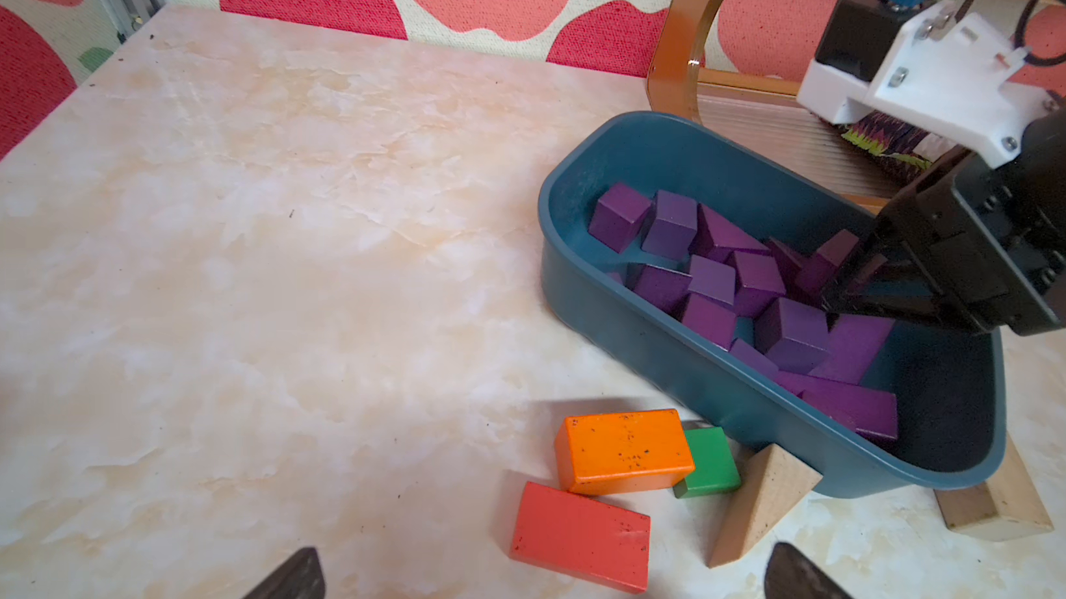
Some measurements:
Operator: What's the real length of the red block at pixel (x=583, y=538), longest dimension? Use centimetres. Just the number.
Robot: 5.9
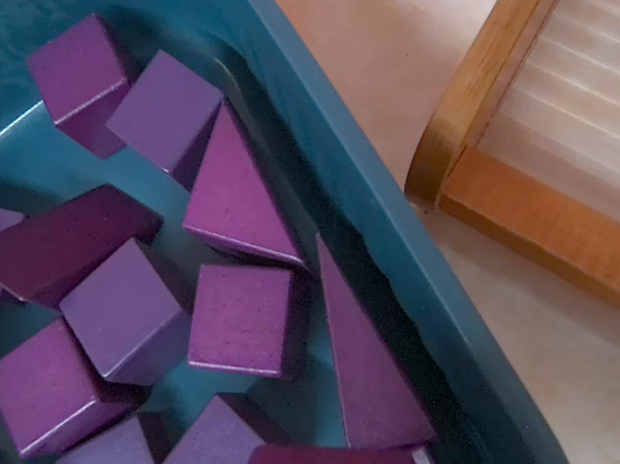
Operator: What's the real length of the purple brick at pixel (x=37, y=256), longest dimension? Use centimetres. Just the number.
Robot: 5.4
